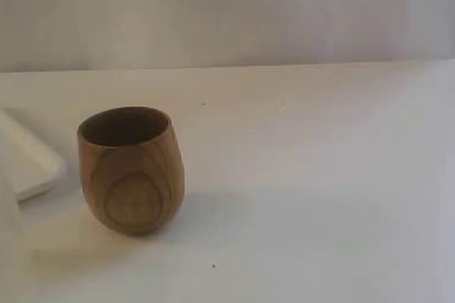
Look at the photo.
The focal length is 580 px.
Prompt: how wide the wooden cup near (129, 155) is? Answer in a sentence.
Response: The true width of the wooden cup near (129, 155) is 7.8 cm.

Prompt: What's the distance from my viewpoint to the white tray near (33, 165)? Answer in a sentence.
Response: In this image, the depth of the white tray near (33, 165) is roughly 57.7 cm.

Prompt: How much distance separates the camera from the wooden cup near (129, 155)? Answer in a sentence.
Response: The wooden cup near (129, 155) has a depth from the camera of 41.3 cm.

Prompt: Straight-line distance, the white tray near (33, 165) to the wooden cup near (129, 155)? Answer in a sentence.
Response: Measured point to point, the white tray near (33, 165) and the wooden cup near (129, 155) are 20.3 cm apart.

